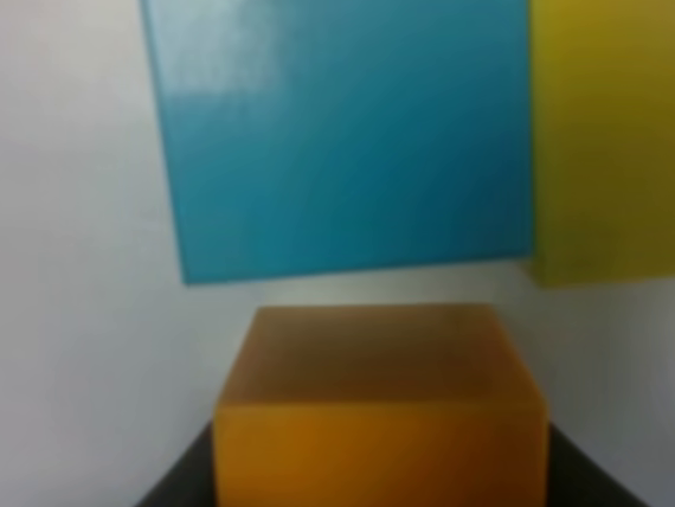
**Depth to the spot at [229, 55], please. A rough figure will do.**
It's 3 inches away.

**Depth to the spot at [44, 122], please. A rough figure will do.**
It's 5 inches away.

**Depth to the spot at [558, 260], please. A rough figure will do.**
It's 4 inches away.

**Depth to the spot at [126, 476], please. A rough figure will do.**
It's 4 inches away.

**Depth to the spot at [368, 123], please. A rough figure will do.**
It's 3 inches away.

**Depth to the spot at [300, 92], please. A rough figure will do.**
It's 3 inches away.

